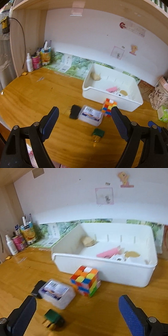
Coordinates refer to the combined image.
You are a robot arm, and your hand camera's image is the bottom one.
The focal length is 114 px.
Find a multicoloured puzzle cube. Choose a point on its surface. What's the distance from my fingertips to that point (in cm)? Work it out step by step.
Where the fingertips would meet: at (79, 296), depth ~ 12.9 cm
Multicoloured puzzle cube: at (85, 281), depth ~ 26.7 cm
Forward = object depth - fingertip depth = 26.7 - 12.9 = 13.8 cm
Right of the fingertips ~ 1.7 cm
Down from the fingertips ~ 0.2 cm
Total distance = sqrt(forward**2 + right**2 + down**2) = sqrt(13.8**2 + 1.7**2 + 0.2**2) = 13.9 cm
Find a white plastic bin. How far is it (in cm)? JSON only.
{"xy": [106, 271], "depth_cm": 29.0}
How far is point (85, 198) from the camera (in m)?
0.423
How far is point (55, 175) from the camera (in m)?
0.398
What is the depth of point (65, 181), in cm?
40.2
